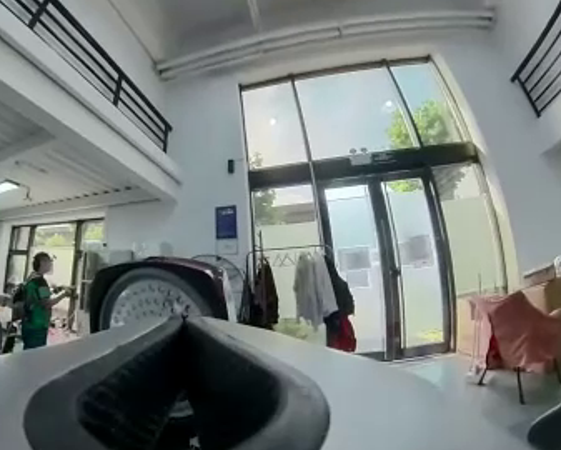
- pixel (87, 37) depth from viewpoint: 1.7m
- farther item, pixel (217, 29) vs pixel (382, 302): pixel (217, 29)
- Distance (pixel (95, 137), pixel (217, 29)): 3.7m
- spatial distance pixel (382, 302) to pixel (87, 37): 4.6m
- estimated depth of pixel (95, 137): 1.7m
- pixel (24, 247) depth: 3.7m
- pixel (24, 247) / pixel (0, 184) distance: 3.1m
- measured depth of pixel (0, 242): 3.5m
